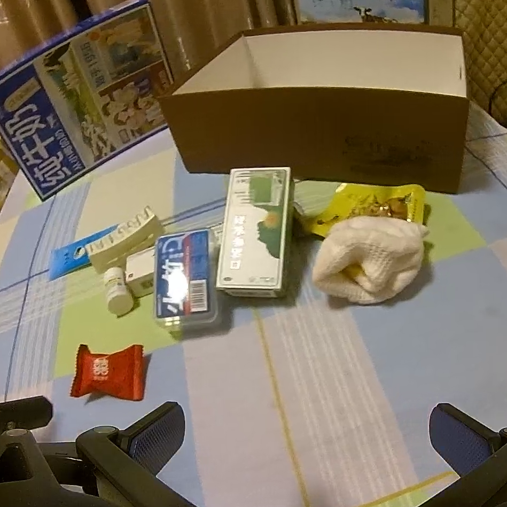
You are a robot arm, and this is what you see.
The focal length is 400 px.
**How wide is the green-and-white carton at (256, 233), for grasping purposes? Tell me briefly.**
2.3 inches, roughly.

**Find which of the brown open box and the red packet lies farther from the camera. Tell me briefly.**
I think the brown open box.

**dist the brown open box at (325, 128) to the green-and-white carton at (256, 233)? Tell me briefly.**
The distance is about 5.7 inches.

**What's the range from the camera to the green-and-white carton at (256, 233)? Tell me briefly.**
It's about 13.2 inches away.

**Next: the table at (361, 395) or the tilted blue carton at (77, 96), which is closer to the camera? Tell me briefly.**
I'd say the table.

